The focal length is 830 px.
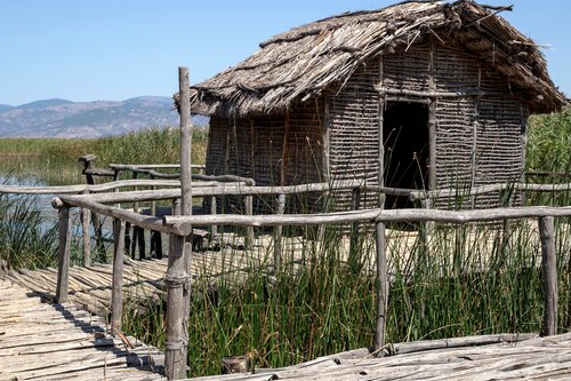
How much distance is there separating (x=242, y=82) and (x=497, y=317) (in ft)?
20.5

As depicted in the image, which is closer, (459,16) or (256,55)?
(459,16)

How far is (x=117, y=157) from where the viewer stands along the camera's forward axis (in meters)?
21.5

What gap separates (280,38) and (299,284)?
27.4 ft

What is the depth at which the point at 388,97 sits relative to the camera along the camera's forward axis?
10.9 metres

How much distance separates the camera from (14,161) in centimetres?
3046

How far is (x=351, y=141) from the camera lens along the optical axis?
1054 centimetres

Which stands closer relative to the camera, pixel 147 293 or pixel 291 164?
pixel 147 293

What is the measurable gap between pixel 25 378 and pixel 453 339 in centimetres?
264

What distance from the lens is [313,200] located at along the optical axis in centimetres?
1015

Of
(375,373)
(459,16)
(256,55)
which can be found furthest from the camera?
(256,55)

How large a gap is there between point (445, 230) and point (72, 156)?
23404 mm

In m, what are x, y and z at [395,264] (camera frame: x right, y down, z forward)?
(0.76, 0.51, 5.69)

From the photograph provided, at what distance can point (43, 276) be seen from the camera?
7.79 metres

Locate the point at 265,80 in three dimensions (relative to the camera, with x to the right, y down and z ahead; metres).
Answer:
(-0.26, -1.44, 10.84)

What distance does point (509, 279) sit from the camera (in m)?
5.73

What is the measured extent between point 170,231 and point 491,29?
25.5 feet

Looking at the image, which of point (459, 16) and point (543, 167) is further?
point (543, 167)

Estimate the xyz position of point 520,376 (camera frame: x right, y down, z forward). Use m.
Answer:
(1.32, 1.04, 4.63)

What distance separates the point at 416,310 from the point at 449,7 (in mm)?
6051

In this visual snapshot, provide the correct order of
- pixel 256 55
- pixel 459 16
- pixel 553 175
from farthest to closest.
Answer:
pixel 256 55 > pixel 459 16 > pixel 553 175

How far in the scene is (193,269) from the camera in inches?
291

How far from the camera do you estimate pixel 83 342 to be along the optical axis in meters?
5.37
